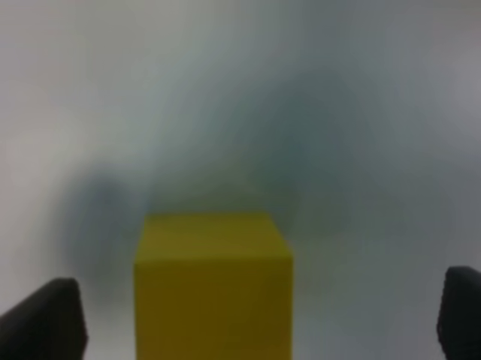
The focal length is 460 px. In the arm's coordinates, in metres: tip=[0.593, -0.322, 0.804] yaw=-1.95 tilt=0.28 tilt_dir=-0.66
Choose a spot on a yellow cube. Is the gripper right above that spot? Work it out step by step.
Yellow cube: pixel (213, 285)
Going straight down, the gripper lands at: (251, 294)
Error right in the picture ≈ -0.011 m
Error up in the picture ≈ 0.005 m
Picture right, in the arm's axes = (cos(yaw), sin(yaw)) = (cos(-1.95), sin(-1.95)) = (-0.370, -0.929)
Picture up, in the arm's axes = (-sin(yaw), cos(yaw)) = (0.929, -0.370)
Move = error right × picture right + error up × picture up = -0.011 × (-0.370, -0.929) + 0.005 × (0.929, -0.370) = (0.009, 0.008) m
New position = tip + move = (0.593, -0.322) + (0.009, 0.008) = (0.602, -0.314) m
Length of the move = √(0.009² + 0.008²) = 0.012 m
Lined up (within 0.02 m)? 0.012 < 0.02, so yes
